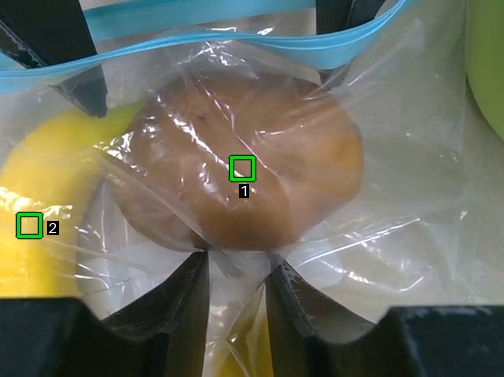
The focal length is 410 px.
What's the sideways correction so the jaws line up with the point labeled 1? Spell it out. Right by two millimetres
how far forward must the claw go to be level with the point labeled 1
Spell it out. Fourteen millimetres
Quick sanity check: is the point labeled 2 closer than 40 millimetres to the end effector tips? No
